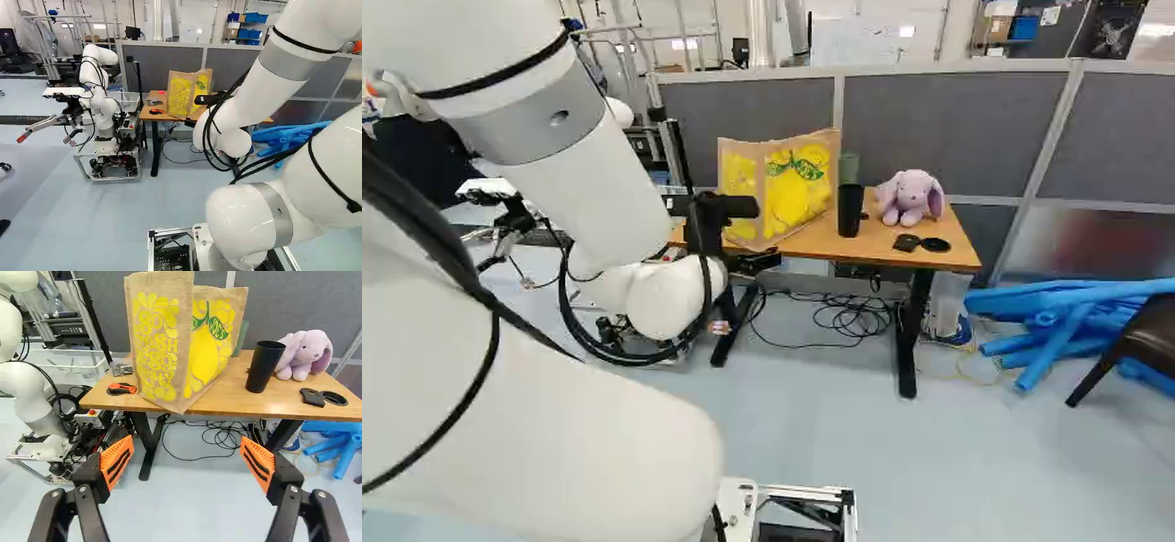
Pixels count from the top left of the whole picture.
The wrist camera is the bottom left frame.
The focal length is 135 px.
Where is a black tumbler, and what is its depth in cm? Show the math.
Position in the image: (264, 367)
Opposite edges: (251, 360), (273, 371)
Size in the image = sqrt((273 - 251)^2 + (371 - 360)^2) = 25 px
True size: about 8.0 cm
Depth = focal length * true size / size in the image = 135 * 8.0 / 25 = 43.2 cm
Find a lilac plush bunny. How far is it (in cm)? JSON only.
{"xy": [308, 350], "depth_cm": 50.1}
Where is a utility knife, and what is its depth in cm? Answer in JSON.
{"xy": [121, 388], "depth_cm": 47.1}
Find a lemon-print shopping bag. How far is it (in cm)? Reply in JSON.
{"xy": [159, 345], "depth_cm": 33.3}
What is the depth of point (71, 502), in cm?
10.2
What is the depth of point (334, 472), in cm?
90.1
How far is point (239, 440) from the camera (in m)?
1.139
